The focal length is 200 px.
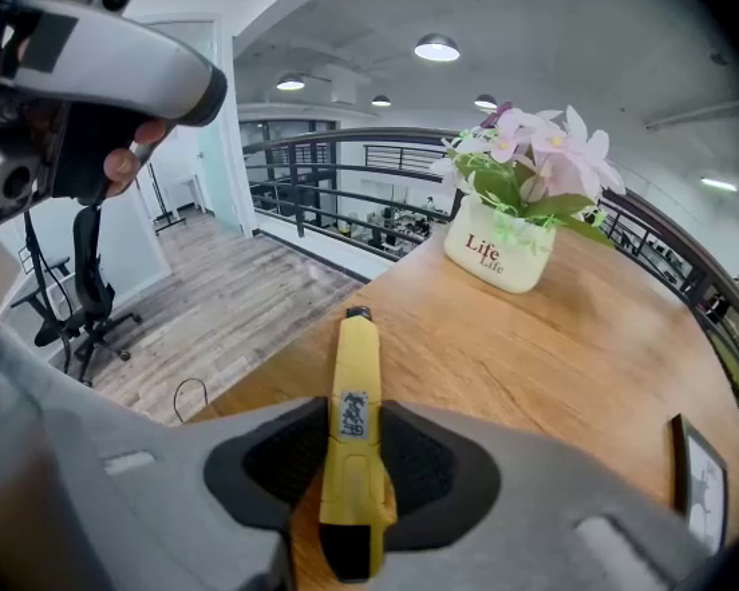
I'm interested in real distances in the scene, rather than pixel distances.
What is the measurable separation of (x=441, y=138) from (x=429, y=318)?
3.323 ft

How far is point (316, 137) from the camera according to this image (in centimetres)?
114.2

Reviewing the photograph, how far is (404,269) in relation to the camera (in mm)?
229

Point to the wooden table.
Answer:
(561,364)

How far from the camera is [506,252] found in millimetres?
187

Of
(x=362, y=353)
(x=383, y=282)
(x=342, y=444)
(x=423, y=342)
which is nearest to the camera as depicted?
(x=342, y=444)

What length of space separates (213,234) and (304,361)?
2.805m

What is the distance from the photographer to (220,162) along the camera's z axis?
1.578 metres

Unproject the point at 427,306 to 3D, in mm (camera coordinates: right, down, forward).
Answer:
(53, 10, 182)

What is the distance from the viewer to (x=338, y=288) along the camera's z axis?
4.654 ft

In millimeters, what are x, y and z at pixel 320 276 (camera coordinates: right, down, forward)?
(-377, -152, 1523)

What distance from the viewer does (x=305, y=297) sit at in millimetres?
1326

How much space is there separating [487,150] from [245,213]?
2.339m

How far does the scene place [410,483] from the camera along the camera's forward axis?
7.4 cm

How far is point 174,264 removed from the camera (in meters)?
1.529

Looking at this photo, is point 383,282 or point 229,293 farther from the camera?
point 229,293

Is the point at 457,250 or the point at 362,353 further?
the point at 457,250

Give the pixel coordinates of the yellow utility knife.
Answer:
(355, 417)

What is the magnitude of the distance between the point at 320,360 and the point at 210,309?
1.450 metres
